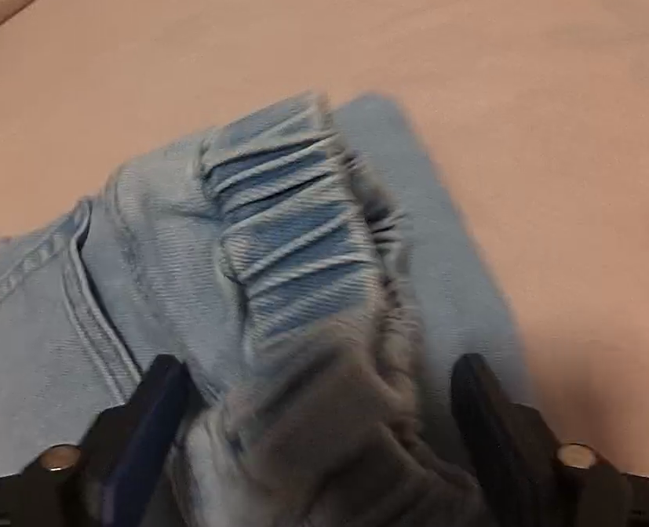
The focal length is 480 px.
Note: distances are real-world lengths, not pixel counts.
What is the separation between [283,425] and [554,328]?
8.2cm

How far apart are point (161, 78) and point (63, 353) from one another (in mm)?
179

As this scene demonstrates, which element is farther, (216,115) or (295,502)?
(216,115)

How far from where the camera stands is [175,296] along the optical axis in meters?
0.128

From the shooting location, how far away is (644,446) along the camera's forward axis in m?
0.105

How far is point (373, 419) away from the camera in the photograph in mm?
103

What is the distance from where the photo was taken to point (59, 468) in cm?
6.9

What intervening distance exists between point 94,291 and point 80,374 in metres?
0.027

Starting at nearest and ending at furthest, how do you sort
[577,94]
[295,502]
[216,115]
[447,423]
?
[295,502], [447,423], [577,94], [216,115]

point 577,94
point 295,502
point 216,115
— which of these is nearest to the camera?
point 295,502

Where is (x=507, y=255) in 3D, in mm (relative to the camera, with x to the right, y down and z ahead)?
(57, -2, 144)

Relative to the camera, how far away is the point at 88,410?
132 mm

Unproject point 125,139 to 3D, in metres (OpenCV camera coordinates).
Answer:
(-0.106, -0.065, 0.237)

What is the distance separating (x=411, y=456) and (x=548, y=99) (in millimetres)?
139

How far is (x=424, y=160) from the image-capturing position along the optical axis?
0.158 metres

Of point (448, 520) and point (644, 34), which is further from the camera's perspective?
point (644, 34)

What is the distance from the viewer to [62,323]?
0.142 metres

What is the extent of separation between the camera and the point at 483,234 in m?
0.150

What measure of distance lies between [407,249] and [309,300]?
0.040 meters

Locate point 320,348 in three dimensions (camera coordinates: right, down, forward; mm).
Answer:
(-1, 19, 107)

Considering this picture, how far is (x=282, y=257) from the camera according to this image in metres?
0.121

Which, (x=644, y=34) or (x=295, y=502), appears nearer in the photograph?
(x=295, y=502)

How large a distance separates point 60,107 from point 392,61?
0.230m
